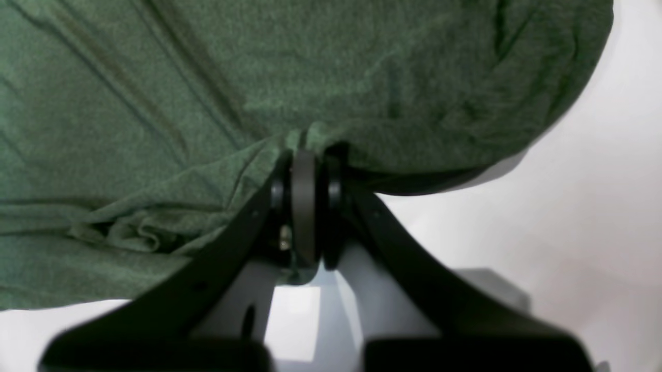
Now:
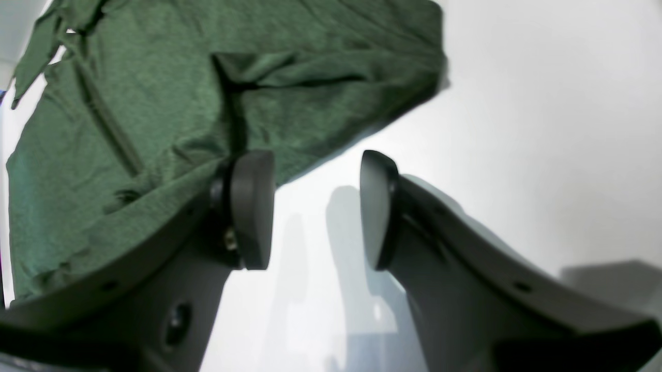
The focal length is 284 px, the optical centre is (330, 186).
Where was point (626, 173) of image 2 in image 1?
out of view
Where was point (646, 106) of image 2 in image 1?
out of view
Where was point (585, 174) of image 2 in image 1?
out of view
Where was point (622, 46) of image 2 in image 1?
out of view
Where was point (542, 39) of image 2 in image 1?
out of view
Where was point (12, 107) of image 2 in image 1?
out of view
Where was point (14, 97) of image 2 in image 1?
out of view
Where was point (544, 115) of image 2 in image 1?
out of view
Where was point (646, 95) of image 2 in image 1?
out of view
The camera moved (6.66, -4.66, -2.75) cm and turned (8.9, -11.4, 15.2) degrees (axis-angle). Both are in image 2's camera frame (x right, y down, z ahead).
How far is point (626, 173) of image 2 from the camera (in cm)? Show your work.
Same point in image 1: out of view, so can't triangulate
Estimated depth ≈ 10.0 cm
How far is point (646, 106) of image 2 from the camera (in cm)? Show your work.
Same point in image 1: out of view, so can't triangulate
Estimated depth ≈ 9.8 cm
